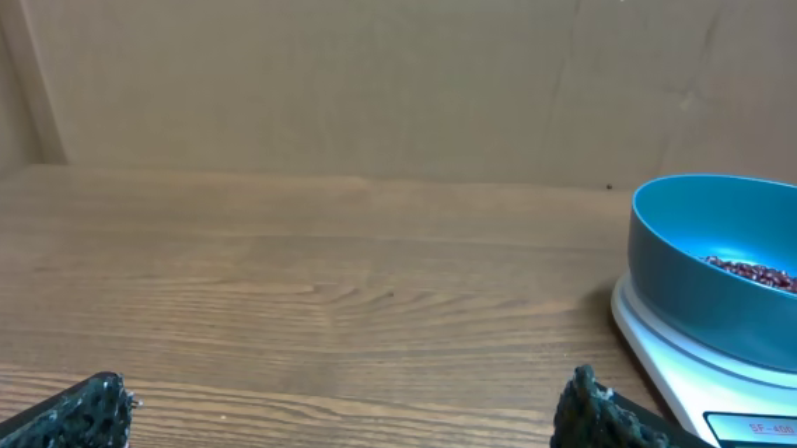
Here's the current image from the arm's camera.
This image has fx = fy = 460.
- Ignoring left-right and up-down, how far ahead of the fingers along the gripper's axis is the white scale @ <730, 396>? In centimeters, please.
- 13.0 centimeters.
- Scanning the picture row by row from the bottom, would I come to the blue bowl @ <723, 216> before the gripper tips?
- No.
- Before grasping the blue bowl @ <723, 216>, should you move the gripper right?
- Yes.
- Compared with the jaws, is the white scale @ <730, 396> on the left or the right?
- Right.
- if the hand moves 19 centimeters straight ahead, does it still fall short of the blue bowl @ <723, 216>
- Yes.
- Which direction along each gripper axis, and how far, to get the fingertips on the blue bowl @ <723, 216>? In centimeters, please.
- 29.7 centimeters right, then 7.0 centimeters down, then 25.9 centimeters forward.
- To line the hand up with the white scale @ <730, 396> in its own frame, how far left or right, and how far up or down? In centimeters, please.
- 22.8 centimeters right, then 13.2 centimeters down.
